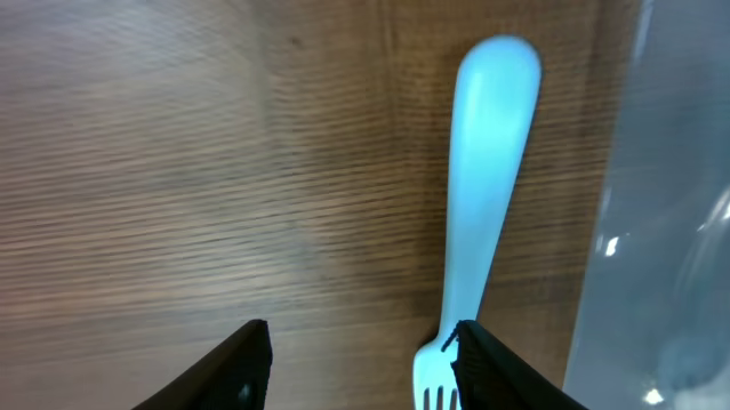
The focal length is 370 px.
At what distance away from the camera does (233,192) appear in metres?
0.121

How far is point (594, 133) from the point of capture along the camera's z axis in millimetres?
111

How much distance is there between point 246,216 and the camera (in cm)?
12.5

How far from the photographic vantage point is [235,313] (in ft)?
0.475

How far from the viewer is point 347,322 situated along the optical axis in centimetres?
14.6

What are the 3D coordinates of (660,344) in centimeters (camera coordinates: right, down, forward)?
(12.2, 5.7, 15.0)

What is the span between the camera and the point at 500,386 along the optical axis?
2.52 inches

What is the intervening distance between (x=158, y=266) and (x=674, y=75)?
0.176 m

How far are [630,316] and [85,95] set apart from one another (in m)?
0.204

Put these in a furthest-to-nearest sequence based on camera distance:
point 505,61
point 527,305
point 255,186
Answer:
point 527,305, point 255,186, point 505,61

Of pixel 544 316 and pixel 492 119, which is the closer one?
pixel 492 119

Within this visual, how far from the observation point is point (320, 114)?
10.9cm

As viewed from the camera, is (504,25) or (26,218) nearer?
(504,25)

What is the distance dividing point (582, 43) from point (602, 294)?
9.2 cm

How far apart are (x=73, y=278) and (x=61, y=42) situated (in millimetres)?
85

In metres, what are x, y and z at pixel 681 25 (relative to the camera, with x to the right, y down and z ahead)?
(0.084, -0.047, 0.097)

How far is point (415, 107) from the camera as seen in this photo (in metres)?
0.108

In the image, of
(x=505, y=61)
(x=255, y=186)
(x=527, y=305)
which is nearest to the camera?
(x=505, y=61)

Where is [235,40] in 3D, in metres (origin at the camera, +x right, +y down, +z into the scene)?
(-0.035, -0.045, 0.100)

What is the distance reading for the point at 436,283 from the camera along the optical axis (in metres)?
0.137

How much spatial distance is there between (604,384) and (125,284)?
0.672ft

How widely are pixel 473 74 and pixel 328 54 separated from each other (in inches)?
1.55
